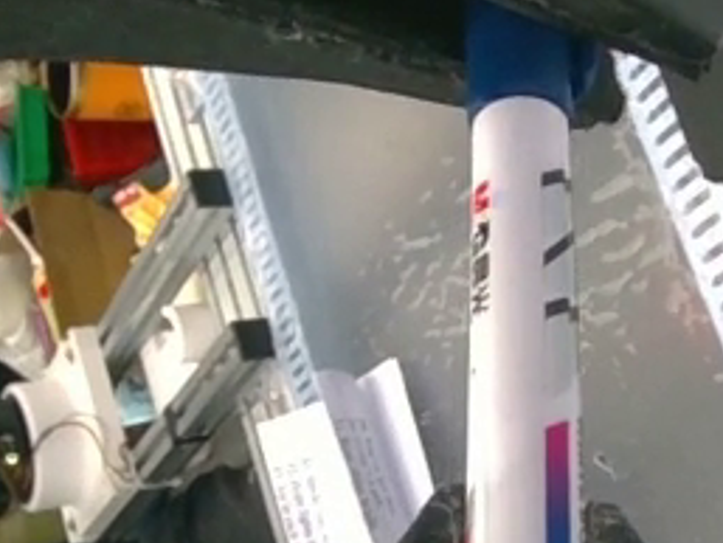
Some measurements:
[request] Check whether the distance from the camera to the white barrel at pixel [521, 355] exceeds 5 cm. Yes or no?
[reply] Yes
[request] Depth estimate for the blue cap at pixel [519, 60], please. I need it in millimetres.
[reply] The blue cap at pixel [519, 60] lies at roughly 126 mm from the camera.
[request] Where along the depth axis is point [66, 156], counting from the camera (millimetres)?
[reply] Measured from the camera, point [66, 156] is 3057 mm away.
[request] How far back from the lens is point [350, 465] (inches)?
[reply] Point [350, 465] appears at a camera distance of 27.7 in.
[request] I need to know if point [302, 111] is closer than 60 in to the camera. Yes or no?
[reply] Yes
